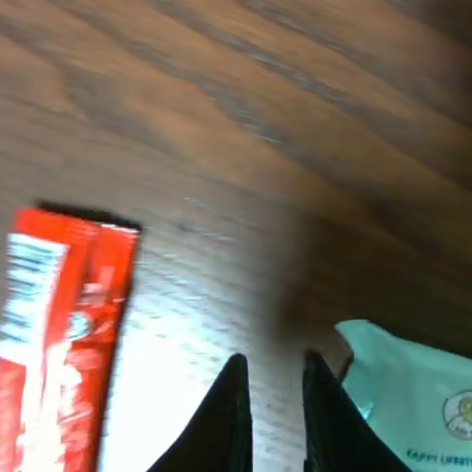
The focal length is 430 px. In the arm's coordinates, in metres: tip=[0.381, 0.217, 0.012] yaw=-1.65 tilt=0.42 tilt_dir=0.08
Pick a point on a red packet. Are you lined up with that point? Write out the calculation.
Red packet: at (70, 253)
Going straight down, the gripper lands at: (272, 355)
Gap right in the image ≈ -0.056 m
Gap up in the image ≈ 0.029 m
Image right, in the arm's axes = (cos(yaw), sin(yaw)) = (cos(-1.65), sin(-1.65)) = (-0.079, -0.997)
Image up, in the arm's axes = (-sin(yaw), cos(yaw)) = (0.997, -0.079)
Move = gap right × image right + gap up × image up = -0.056 × (-0.079, -0.997) + 0.029 × (0.997, -0.079) = (0.033, 0.054) m
Goal = tip + move = (0.381, 0.217) + (0.033, 0.054) = (0.414, 0.271) m
Distance to move = √(0.033² + 0.054²) = 0.063 m
Lined up (within 0.02 m)? 0.063 ≥ 0.02, so no
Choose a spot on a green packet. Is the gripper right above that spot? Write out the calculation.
Green packet: at (467, 417)
Going straight down, the gripper lands at: (272, 355)
Gap right in the image ≈ 0.052 m
Gap up in the image ≈ -0.015 m
Image right, in the arm's axes = (cos(yaw), sin(yaw)) = (cos(-1.65), sin(-1.65)) = (-0.079, -0.997)
Image up, in the arm's axes = (-sin(yaw), cos(yaw)) = (0.997, -0.079)
Move = gap right × image right + gap up × image up = 0.052 × (-0.079, -0.997) + (-0.015) × (0.997, -0.079) = (-0.019, -0.051) m
Goal = tip + move = (0.381, 0.217) + (-0.019, -0.051) = (0.362, 0.166) m
Distance to move = √((-0.019)² + (-0.051)²) = 0.054 m
Lined up (within 0.02 m)? 0.054 ≥ 0.02, so no
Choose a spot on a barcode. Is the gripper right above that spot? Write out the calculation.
Barcode: at (36, 255)
Going straight down, the gripper lands at: (272, 355)
Gap right in the image ≈ -0.066 m
Gap up in the image ≈ 0.028 m
Image right, in the arm's axes = (cos(yaw), sin(yaw)) = (cos(-1.65), sin(-1.65)) = (-0.079, -0.997)
Image up, in the arm's axes = (-sin(yaw), cos(yaw)) = (0.997, -0.079)
Move = gap right × image right + gap up × image up = -0.066 × (-0.079, -0.997) + 0.028 × (0.997, -0.079) = (0.033, 0.064) m
Goal = tip + move = (0.381, 0.217) + (0.033, 0.064) = (0.414, 0.281) m
Distance to move = √(0.033² + 0.064²) = 0.072 m
Lined up (within 0.02 m)? 0.072 ≥ 0.02, so no
